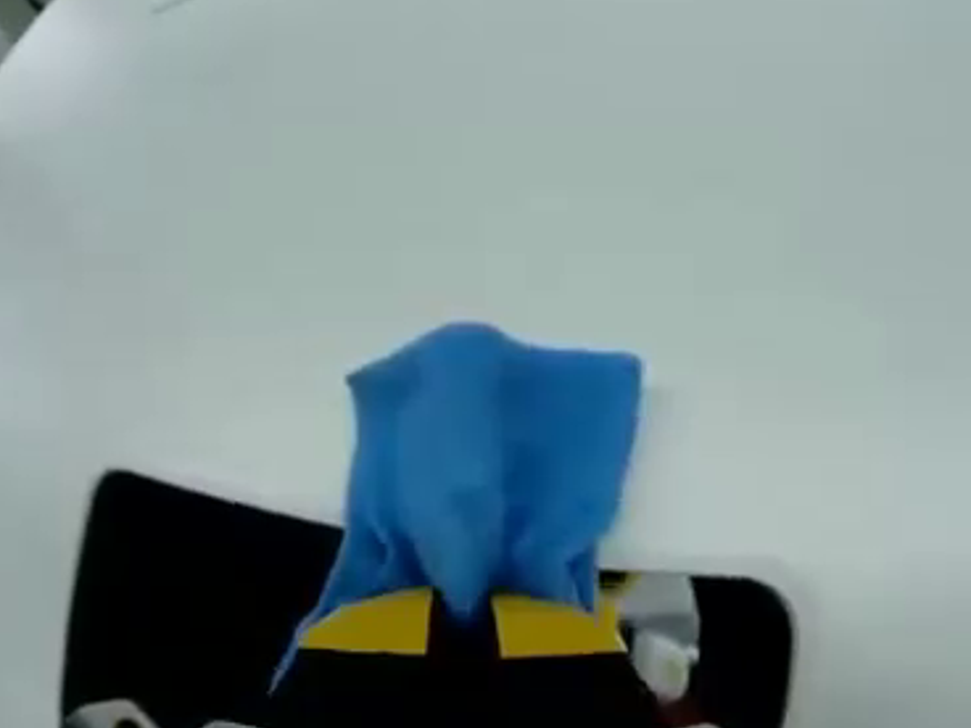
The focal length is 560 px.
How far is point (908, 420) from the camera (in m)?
0.12
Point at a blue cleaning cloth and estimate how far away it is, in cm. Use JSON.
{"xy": [494, 439], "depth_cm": 11.4}
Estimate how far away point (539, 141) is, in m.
0.19
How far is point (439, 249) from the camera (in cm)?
18.3
